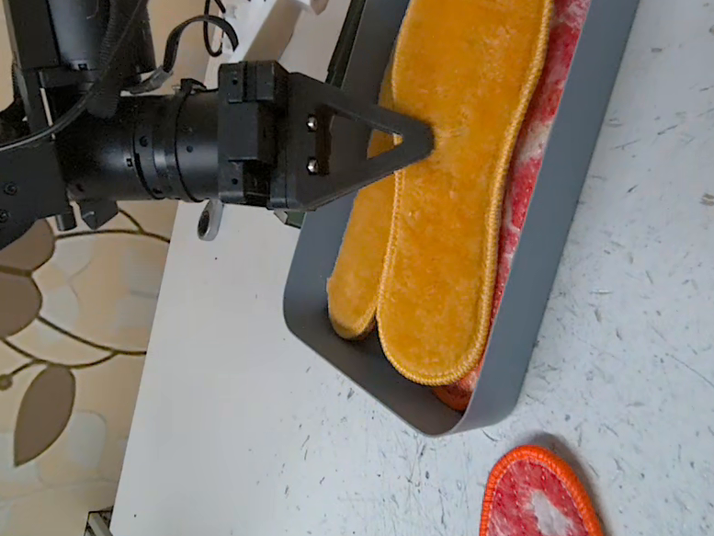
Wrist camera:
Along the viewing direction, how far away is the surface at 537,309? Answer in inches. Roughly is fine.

12 in

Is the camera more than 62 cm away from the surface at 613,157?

No

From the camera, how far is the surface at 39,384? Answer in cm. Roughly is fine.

73 cm

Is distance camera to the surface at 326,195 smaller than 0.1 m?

No

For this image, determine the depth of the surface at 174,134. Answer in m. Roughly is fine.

0.31 m

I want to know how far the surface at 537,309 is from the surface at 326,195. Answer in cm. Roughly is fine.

12 cm

